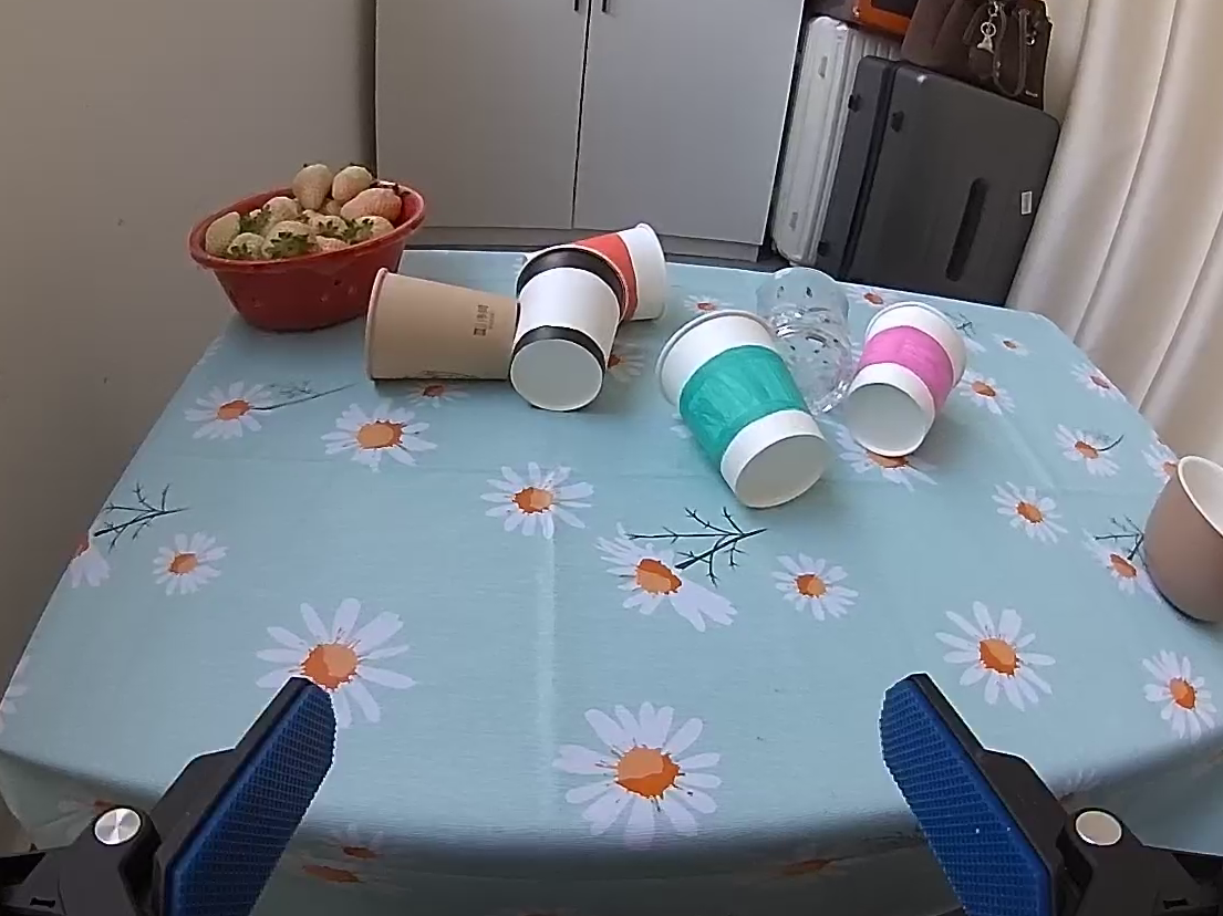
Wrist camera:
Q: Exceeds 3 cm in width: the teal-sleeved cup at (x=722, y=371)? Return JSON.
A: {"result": true}
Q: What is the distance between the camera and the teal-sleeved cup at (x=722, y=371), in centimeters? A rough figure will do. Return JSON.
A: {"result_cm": 35}
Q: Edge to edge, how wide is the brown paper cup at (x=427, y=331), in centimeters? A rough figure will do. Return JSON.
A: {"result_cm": 6}
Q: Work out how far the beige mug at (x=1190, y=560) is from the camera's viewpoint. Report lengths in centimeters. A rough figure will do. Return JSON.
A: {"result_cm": 30}
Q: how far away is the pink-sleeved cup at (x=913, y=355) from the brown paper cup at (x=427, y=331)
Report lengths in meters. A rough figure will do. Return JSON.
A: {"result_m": 0.30}
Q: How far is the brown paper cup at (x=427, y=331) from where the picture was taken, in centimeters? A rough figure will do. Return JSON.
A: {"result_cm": 39}
